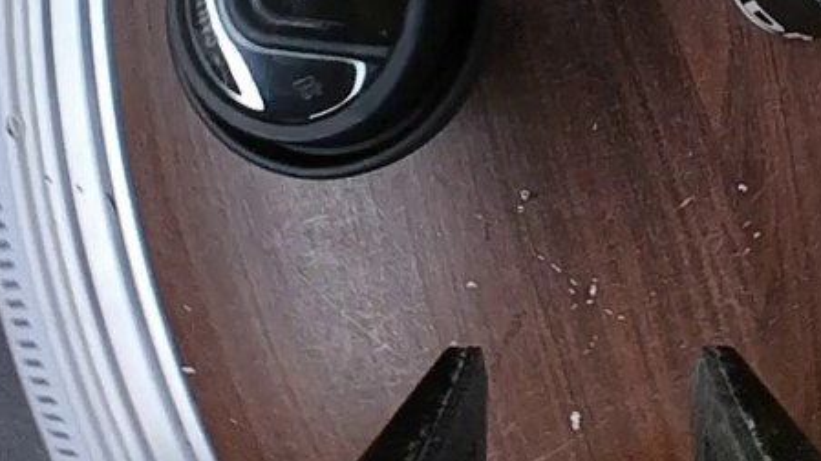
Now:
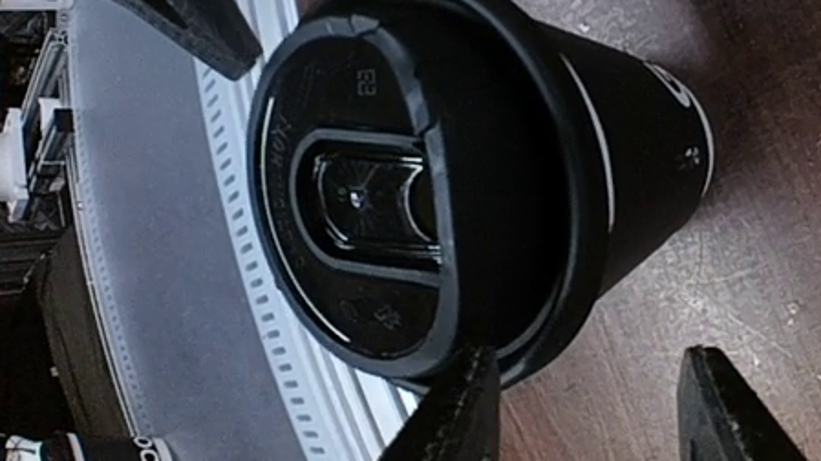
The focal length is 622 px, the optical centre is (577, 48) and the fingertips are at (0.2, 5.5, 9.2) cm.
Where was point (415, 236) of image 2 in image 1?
[354, 22]
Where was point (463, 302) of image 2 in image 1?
[407, 64]
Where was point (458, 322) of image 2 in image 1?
[397, 82]
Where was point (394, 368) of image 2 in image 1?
[298, 133]
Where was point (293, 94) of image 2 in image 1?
out of view
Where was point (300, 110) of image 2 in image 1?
out of view
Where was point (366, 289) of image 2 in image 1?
[286, 62]
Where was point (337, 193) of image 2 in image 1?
out of view
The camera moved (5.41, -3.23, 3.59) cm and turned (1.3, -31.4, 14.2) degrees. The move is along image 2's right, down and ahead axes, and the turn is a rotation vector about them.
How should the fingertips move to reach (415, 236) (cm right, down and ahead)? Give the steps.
Match in image 1: (354, 22)
Lens distortion: small
With the camera's turn undone = (354, 22) rotated by (-1.3, 31.4, -14.2) degrees = (704, 48)
Parallax in x = 704 - 415 = 289 px
Pixels from centre = 704 - 577 = 127 px
Depth = (focal length · move right - pixels from centre · move ahead) / parallax = (622 · 5.41 - 127 · 3.59) / 289 = (3365.02 - 455.93) / 289 = 2909.09 / 289 = 10.1 cm
Right of the camera ≈ -2.8 cm
Down from the camera ≈ 3.2 cm
Offset = (right, down, depth) - fingertips = (-2.8, 3.2, 10.1) - (0.2, 5.5, 9.2) = (-3.0, -2.3, 0.9) cm
Between the fingers? no
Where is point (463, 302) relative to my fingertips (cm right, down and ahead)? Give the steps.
Match in image 1: (407, 64)
Lens distortion: large, but it has little effect on this depth
With the camera's turn undone = (407, 64) rotated by (-1.3, 31.4, -14.2) degrees = (764, 77)
Parallax in x = 764 - 463 = 301 px
Pixels from centre = 764 - 577 = 187 px
Depth = (focal length · move right - pixels from centre · move ahead) / parallax = (622 · 5.41 - 187 · 3.59) / 301 = (3365.02 - 671.33) / 301 = 2693.69 / 301 = 8.9 cm
Right of the camera ≈ -1.8 cm
Down from the camera ≈ 3.9 cm
Offset = (right, down, depth) - fingertips = (-1.8, 3.9, 8.9) - (0.2, 5.5, 9.2) = (-2.0, -1.6, -0.3) cm
Between the fingers? maybe
